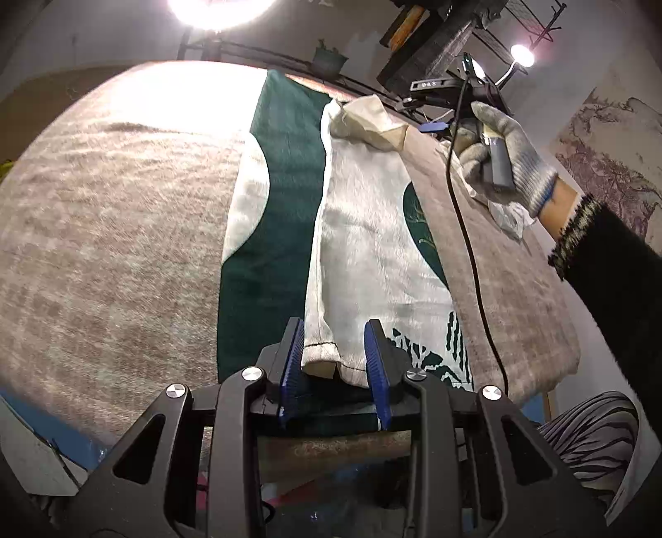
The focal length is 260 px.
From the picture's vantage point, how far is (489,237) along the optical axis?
16.16 inches

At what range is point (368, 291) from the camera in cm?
21.1

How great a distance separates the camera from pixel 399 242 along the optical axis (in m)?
0.27

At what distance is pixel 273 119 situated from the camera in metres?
0.31

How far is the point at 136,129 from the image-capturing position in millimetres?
208

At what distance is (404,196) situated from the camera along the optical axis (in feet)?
1.08

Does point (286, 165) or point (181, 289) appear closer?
point (181, 289)

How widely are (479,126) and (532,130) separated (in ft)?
4.66

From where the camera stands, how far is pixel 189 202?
19.1 cm

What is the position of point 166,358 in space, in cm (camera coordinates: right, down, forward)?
(-10.2, 5.8, 12.6)

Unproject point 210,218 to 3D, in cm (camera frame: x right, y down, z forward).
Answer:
(-10.0, -3.7, 19.2)

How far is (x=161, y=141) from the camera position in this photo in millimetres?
213

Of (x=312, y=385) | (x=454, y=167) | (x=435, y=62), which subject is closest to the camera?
(x=312, y=385)

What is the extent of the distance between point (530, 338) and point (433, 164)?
1.249 feet

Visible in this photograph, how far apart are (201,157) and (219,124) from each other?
78 mm

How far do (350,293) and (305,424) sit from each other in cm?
10.6
